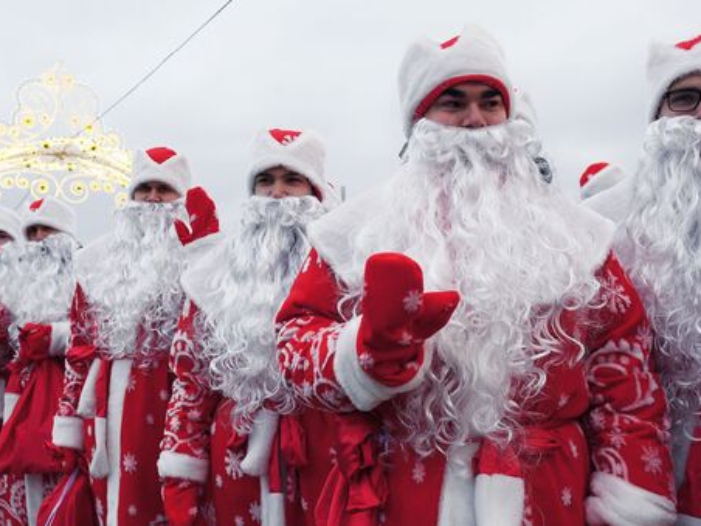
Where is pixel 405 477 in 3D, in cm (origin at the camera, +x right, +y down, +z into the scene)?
(13, 51, 174)

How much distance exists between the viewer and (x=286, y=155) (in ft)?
9.53

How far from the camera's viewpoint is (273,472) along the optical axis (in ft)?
7.99

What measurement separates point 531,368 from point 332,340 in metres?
0.47

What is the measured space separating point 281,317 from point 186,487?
0.99m

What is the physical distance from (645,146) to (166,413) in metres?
2.01

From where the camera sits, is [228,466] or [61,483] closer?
[228,466]

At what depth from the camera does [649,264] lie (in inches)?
84.9

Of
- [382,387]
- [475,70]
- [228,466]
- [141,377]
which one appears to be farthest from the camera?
[141,377]

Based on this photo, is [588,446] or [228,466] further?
[228,466]

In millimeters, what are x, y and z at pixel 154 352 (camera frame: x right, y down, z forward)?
(-862, 395, 3189)

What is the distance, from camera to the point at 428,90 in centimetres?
196

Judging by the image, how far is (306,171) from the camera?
2.94 metres

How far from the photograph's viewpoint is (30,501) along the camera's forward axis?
13.2 feet

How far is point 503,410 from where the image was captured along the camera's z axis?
1.69 meters

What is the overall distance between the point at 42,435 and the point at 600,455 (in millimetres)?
3090

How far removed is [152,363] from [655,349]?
6.69 ft

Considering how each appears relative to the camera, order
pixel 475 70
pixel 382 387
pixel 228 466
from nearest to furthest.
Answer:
pixel 382 387, pixel 475 70, pixel 228 466

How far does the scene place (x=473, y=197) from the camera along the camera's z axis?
1872mm

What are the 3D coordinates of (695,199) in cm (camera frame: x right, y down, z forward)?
(98, -18, 212)

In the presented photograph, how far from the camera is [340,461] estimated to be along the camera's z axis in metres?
1.76

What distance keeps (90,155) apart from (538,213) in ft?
23.6

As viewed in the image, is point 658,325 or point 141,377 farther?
point 141,377
